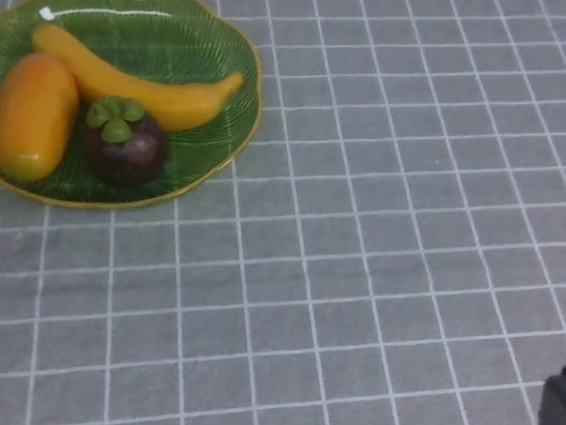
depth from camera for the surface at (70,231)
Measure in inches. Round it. About 22 in from the camera.
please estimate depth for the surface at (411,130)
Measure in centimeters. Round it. About 65 cm.
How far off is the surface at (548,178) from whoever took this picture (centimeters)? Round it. It's 62 cm away.
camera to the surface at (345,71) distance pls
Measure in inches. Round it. Looks like 27 in.
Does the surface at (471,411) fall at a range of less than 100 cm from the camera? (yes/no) yes
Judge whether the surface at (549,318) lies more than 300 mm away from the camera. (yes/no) yes
